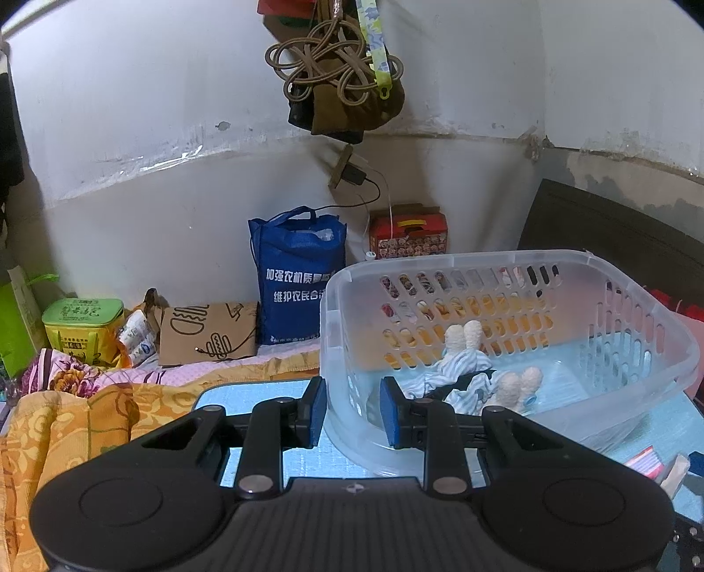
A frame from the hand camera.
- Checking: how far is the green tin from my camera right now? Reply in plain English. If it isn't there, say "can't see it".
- Along the camera's viewing axis, the green tin is 27.9 inches out.
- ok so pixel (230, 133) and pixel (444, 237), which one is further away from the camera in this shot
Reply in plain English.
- Of pixel (230, 133) and pixel (444, 237), the more distant from the viewpoint is pixel (444, 237).
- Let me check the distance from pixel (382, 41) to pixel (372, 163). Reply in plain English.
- As the crow flies, pixel (382, 41) to pixel (372, 163) is 17.1 inches.
